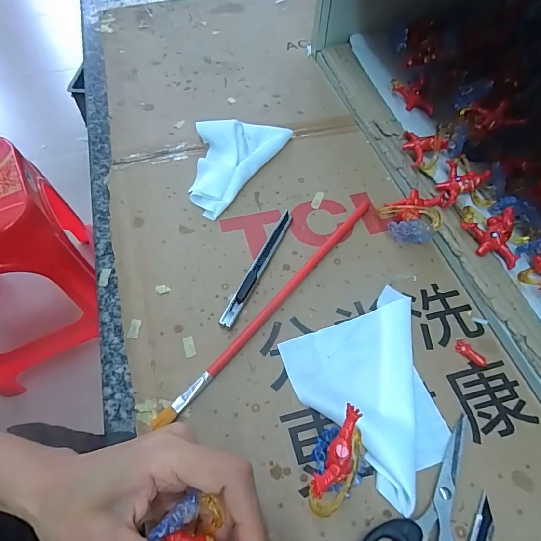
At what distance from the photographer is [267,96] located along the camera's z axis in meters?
0.448

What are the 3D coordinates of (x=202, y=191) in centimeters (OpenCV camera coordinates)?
(-6.4, -7.4, 34.9)

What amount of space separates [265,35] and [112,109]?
0.251 metres

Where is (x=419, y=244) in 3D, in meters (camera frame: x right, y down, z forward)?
(0.132, -0.023, 0.336)

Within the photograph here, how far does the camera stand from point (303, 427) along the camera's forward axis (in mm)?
252

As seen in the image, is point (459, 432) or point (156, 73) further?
point (156, 73)

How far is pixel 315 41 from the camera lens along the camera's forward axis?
18.84 inches

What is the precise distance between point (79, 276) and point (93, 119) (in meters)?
0.492

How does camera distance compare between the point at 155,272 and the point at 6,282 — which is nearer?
the point at 155,272

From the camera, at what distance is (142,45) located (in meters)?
0.515

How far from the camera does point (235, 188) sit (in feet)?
1.160

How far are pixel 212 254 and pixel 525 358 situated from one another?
249 millimetres

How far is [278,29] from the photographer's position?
0.539m

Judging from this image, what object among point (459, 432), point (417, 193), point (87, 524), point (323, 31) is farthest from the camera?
point (323, 31)

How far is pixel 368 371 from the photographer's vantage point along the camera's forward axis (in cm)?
27.0

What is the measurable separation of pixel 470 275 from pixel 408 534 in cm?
18.9

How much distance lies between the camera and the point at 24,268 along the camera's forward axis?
0.722 meters

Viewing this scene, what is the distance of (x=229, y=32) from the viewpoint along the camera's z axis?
0.532 m

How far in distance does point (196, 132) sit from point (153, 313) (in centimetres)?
21.2

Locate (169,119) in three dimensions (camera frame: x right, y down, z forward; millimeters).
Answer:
(-114, -170, 415)

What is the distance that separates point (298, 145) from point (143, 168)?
165 mm

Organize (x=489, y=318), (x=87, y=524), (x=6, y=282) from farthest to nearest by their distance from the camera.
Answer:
(x=6, y=282) → (x=489, y=318) → (x=87, y=524)

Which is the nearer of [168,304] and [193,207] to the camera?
[168,304]
